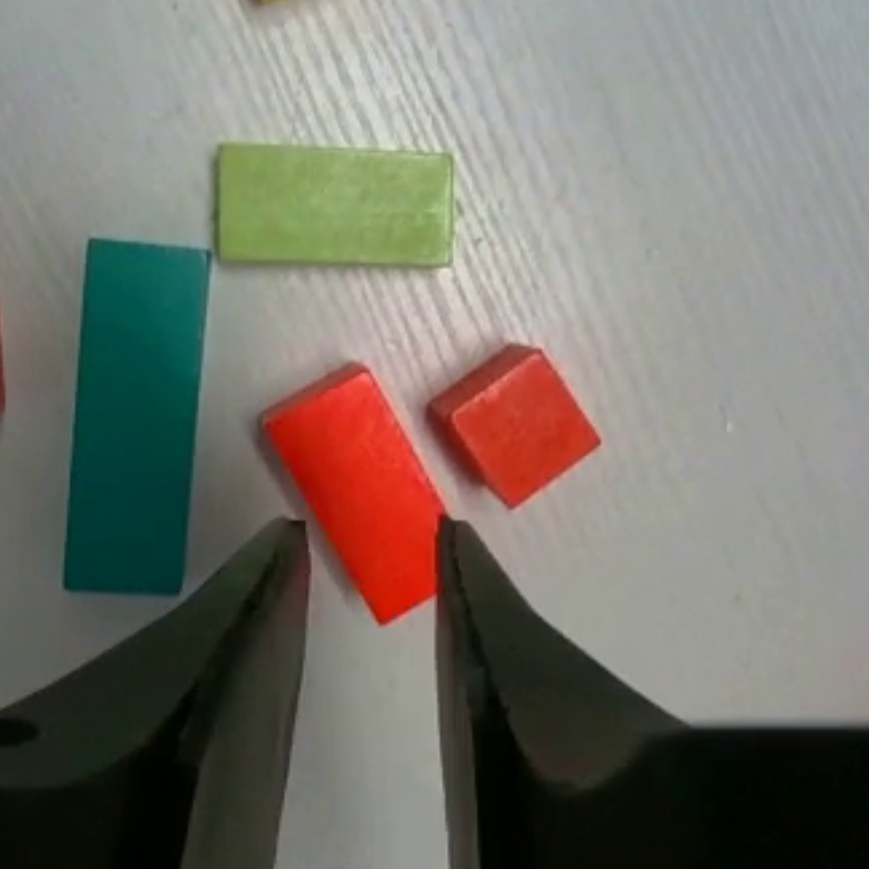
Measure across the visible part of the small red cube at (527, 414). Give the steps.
Real size ~ 2.8 cm
Endpoints: (460, 462), (568, 386)
Size in pixels = sqrt((568 - 460)**2 + (462 - 386)**2) = 132 px
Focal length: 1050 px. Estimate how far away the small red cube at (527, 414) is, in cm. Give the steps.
Distance = focal length * real size / size in pixels = 1050 * 2.8 / 132 = 22.3 cm
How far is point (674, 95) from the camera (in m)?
0.243
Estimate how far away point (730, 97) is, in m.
0.245
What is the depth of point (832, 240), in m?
0.253
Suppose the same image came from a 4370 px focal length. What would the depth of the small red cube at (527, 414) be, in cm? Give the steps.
Distance = focal length * real size / size in pixels = 4370 * 2.8 / 132 = 92.7 cm
